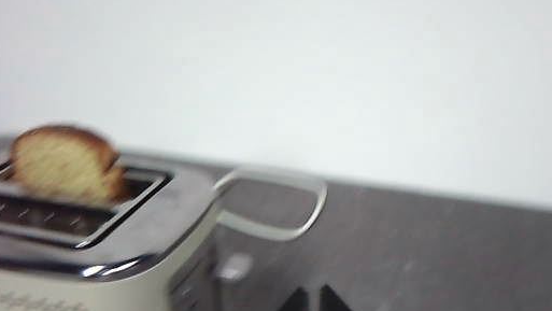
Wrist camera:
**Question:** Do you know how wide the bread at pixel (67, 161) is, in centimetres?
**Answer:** Around 6.0 cm.

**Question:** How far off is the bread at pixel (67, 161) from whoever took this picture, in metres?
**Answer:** Around 0.410 m.

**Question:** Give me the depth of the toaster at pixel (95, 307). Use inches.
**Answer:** Around 12.8 in.

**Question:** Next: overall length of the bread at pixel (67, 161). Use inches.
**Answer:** Around 4.0 in.

